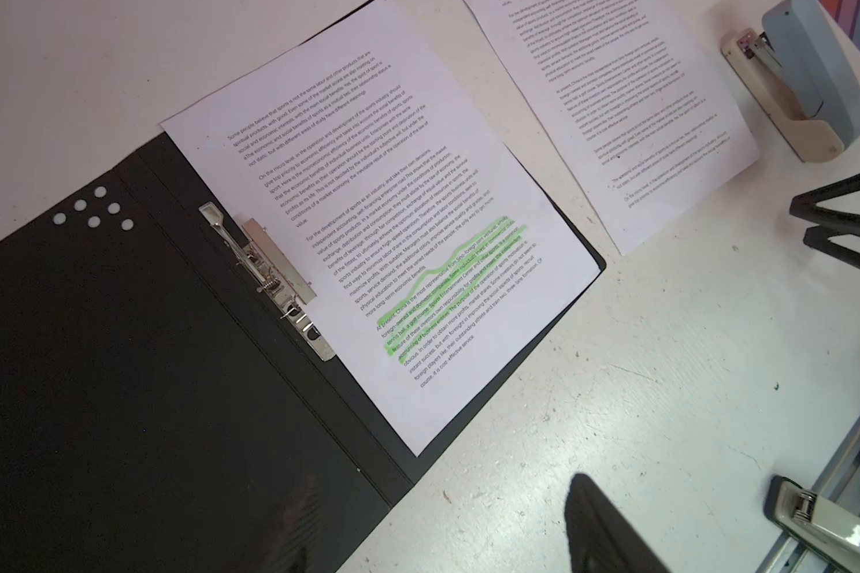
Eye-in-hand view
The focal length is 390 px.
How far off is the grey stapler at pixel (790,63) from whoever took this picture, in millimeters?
Roughly 374 mm.
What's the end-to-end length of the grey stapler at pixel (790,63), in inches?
5.6 in, roughly.
